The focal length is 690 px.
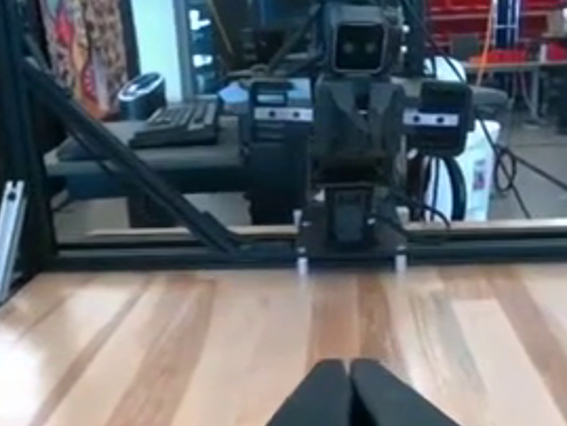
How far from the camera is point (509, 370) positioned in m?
0.510

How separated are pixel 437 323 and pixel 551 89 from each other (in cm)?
560.3

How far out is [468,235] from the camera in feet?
2.645

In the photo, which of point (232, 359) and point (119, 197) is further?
point (119, 197)

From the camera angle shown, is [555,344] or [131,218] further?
[131,218]

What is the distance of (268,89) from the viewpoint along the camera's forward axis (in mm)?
579

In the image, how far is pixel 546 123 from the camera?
18.819ft

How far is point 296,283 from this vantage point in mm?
722

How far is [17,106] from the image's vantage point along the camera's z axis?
745mm

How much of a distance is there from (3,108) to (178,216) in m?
0.219

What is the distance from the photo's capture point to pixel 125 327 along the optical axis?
0.623 meters

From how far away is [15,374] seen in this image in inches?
21.32

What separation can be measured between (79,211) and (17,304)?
1.347 feet

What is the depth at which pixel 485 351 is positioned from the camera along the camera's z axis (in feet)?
1.786

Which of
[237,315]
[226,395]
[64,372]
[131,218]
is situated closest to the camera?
[226,395]

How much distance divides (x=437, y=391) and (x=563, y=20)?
18.776 ft

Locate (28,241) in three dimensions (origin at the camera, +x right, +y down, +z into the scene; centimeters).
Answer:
(-29.3, 3.4, 78.2)

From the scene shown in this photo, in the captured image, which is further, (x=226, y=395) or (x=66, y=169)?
(x=66, y=169)

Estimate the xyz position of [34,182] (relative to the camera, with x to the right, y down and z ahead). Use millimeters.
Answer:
(-279, -33, 769)

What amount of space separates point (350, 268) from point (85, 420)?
0.373 metres

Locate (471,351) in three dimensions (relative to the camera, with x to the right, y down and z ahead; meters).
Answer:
(0.152, 0.112, 0.546)

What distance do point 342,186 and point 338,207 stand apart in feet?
0.078

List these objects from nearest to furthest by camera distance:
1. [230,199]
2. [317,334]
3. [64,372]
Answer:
1. [64,372]
2. [317,334]
3. [230,199]
